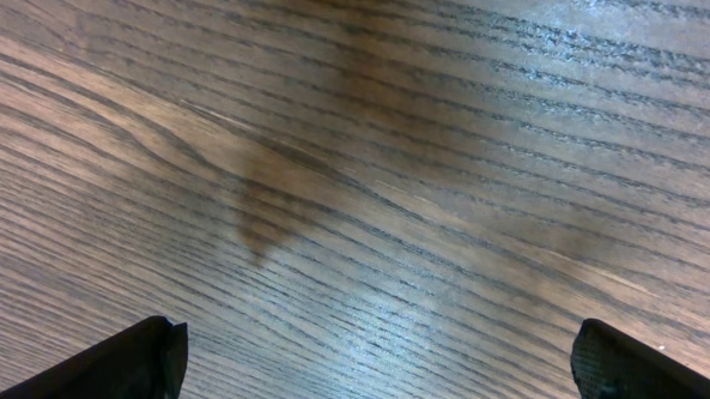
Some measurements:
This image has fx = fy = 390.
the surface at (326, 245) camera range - 11.6 centimeters
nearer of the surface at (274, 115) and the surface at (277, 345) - the surface at (274, 115)
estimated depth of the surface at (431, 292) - 11.7 centimeters
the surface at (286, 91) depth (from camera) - 10.3 centimeters
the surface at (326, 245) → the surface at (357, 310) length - 2.4 centimeters
